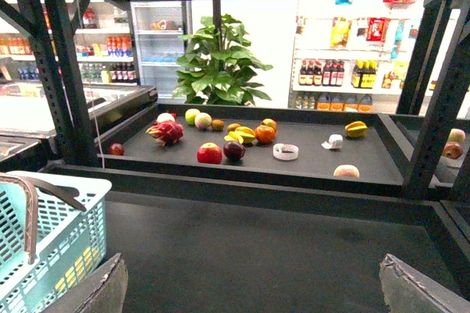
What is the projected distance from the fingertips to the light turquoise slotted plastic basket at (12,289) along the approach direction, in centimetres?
22 cm or so.
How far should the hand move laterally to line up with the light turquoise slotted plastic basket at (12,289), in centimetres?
Probably 29 cm to the left.
